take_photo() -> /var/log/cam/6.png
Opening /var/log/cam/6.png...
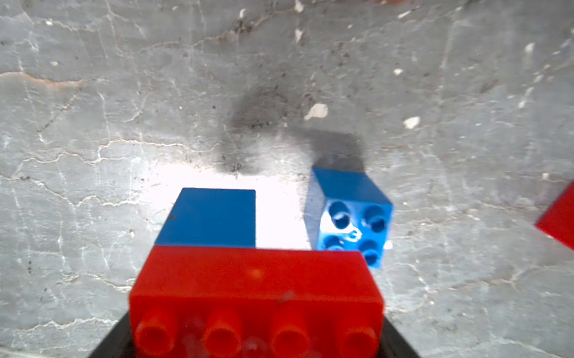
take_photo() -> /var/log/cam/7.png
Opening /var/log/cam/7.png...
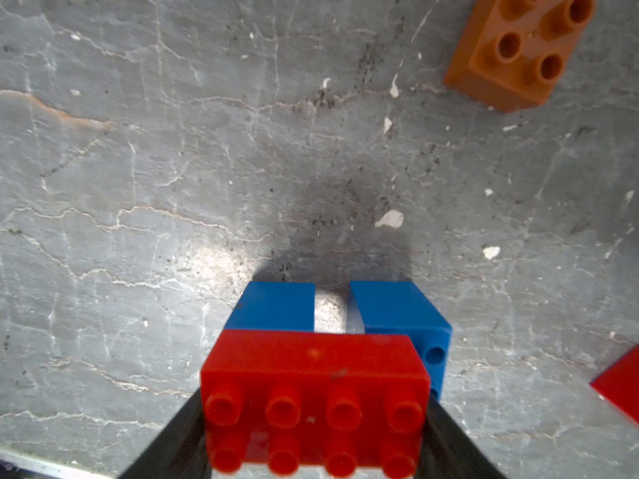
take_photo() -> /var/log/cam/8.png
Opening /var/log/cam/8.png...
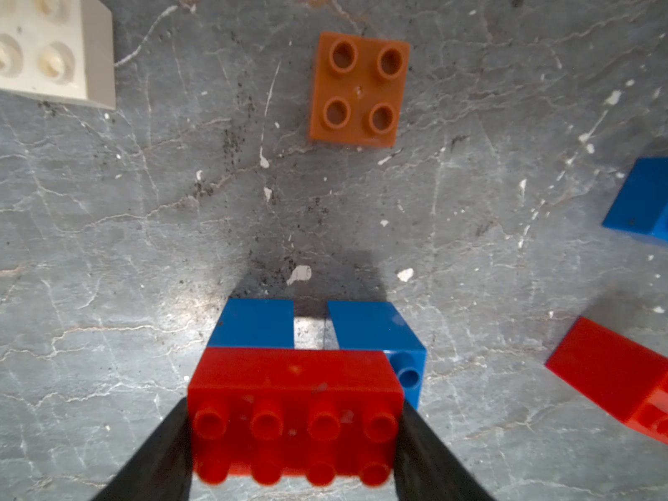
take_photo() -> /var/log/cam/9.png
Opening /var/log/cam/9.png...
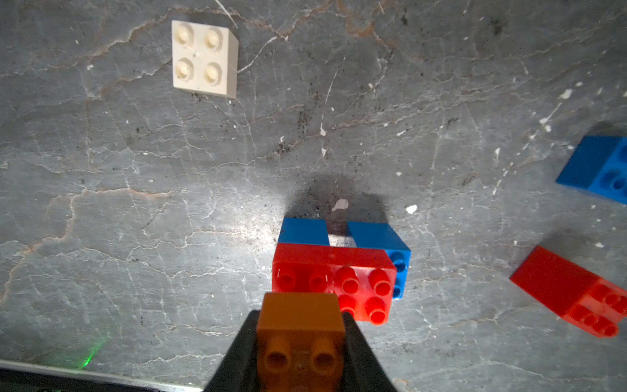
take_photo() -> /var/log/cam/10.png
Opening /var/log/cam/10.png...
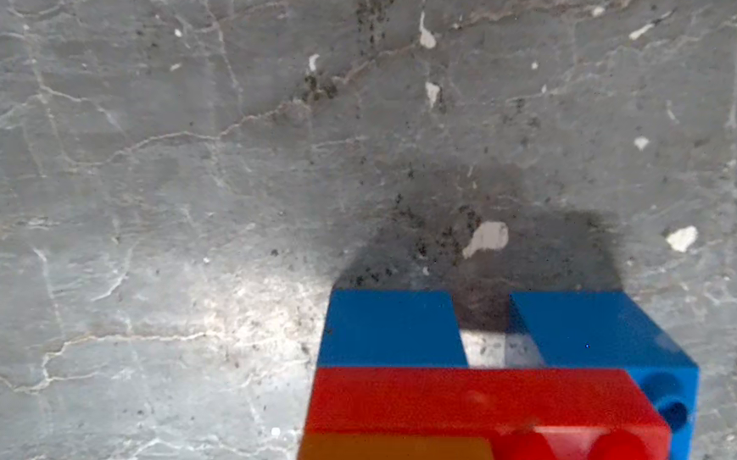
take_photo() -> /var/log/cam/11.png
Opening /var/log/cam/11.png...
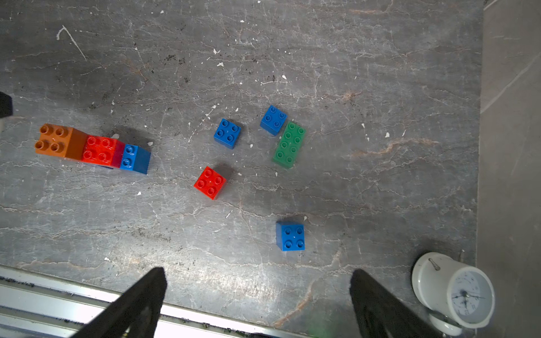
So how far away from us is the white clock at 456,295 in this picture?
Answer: 0.262 m
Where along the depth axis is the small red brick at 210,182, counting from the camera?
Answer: 0.257 m
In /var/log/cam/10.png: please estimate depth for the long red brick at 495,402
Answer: 0.107 m
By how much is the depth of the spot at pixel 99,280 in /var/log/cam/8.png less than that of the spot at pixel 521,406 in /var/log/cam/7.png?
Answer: 0.038 m
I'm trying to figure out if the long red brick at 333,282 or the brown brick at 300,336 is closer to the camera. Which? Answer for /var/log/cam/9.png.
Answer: the brown brick
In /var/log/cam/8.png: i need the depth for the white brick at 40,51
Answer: 0.077 m
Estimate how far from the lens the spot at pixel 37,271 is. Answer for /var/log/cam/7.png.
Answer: 0.126 m
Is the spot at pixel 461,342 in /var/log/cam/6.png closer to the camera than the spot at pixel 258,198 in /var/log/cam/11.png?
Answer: yes
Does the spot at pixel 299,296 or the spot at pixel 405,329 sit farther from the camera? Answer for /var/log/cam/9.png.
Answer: the spot at pixel 405,329
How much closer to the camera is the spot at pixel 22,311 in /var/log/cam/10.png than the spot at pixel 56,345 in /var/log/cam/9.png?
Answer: 0.050 m
